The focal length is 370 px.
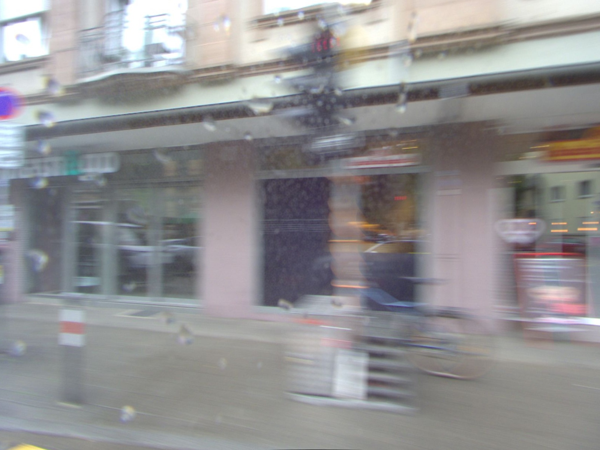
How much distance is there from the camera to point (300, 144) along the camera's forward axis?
239 inches

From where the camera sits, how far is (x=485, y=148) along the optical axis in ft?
16.9

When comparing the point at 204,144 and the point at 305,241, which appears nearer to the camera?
the point at 305,241

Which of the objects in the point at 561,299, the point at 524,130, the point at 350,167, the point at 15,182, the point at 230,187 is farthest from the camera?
the point at 15,182

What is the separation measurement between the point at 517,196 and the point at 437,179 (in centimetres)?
1218

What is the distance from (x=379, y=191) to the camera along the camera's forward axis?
40.2 ft

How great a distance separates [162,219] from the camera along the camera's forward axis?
709cm

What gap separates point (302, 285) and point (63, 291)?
586 centimetres

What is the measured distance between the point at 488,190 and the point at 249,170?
3.77 meters

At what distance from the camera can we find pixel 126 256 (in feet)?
25.2

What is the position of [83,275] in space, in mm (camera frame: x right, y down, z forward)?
(-5191, 1158, 9045)

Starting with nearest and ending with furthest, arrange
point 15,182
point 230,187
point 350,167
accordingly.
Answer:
point 350,167 < point 230,187 < point 15,182

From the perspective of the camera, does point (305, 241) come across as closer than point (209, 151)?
Yes

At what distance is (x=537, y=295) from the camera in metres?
4.56

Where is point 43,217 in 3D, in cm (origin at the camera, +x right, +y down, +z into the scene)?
(-573, -16, 849)

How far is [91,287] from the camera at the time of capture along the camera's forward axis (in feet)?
26.6

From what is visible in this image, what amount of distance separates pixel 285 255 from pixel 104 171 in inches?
143

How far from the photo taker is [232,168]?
21.3ft

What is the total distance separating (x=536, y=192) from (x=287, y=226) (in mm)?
14942

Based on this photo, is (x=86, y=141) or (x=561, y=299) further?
(x=86, y=141)

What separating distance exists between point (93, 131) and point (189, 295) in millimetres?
3518

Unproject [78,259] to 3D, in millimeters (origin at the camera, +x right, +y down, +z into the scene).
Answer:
(-4596, 698, 7852)

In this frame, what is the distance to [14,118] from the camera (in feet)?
15.7
